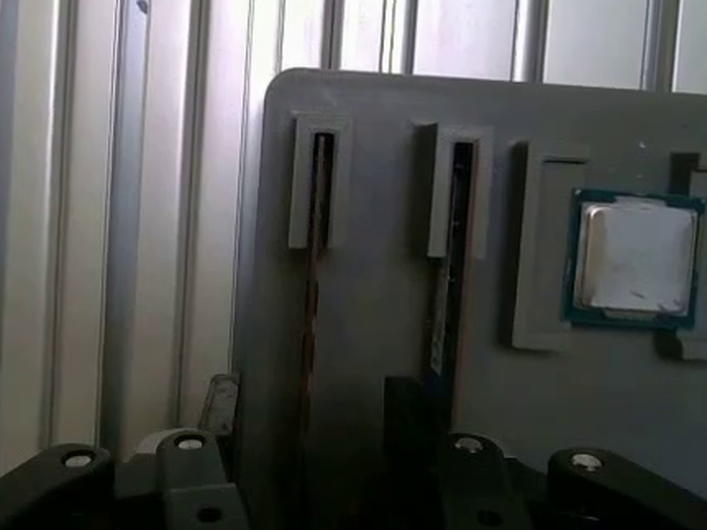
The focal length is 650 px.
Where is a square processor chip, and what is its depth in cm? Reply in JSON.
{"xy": [634, 243], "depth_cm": 17.5}
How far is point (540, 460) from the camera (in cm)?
19.0
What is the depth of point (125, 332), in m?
0.196
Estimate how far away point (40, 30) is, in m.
0.192
